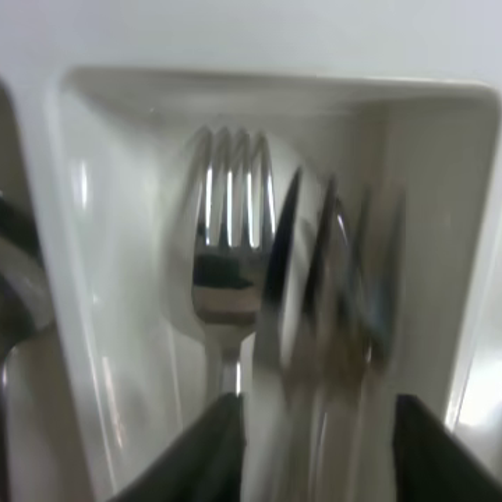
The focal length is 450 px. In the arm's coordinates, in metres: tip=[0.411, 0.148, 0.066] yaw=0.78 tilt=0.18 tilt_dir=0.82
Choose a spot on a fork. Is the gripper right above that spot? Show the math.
Fork: pixel (230, 257)
Going straight down, the gripper lands at: (279, 278)
Error right in the picture ≈ -0.015 m
Error up in the picture ≈ 0.009 m
Picture right, in the arm's axes = (cos(yaw), sin(yaw)) = (cos(0.78), sin(0.78)) = (0.711, 0.703)
Picture up, in the arm's axes = (-sin(yaw), cos(yaw)) = (-0.703, 0.711)
Move = error right · picture right + error up · picture up = -0.015 · (0.711, 0.703) + 0.009 · (-0.703, 0.711) = (-0.017, -0.004) m
Goal = tip + move = (0.411, 0.148) + (-0.017, -0.004) = (0.394, 0.144) m
Length of the move = √((-0.017)² + (-0.004)²) = 0.017 m
Lined up (within 0.02 m)? 0.017 < 0.02, so yes
